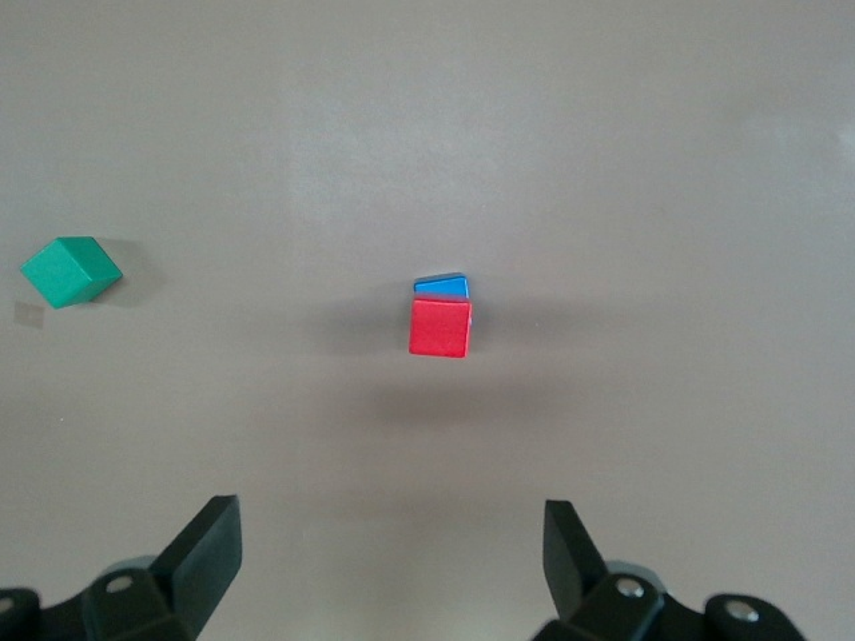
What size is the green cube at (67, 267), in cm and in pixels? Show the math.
True span ≈ 6.1 cm
Edge pixels: (50, 245), (92, 298)
Span in the image = √((92 − 50)² + (298 − 245)²) = 68 px
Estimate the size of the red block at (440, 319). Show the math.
True span ≈ 5.1 cm
Edge pixels: (438, 356), (442, 296)
Span in the image = √((442 − 438)² + (356 − 296)²) = 60 px
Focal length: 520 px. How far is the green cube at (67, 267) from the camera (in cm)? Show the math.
Depth = focal length × true span / span in the image = 520 × 6.1 / 68 = 46.6 cm
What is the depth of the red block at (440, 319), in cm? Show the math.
Depth = focal length × true span / span in the image = 520 × 5.1 / 60 = 44.2 cm
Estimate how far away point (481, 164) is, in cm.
50.7
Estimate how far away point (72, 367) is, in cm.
54.5
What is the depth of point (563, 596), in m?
0.127
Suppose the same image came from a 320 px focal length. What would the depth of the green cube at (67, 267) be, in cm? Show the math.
Depth = focal length × true span / span in the image = 320 × 6.1 / 68 = 28.7 cm
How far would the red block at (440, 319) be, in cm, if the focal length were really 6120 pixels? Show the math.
Depth = focal length × true span / span in the image = 6120 × 5.1 / 60 = 520.2 cm
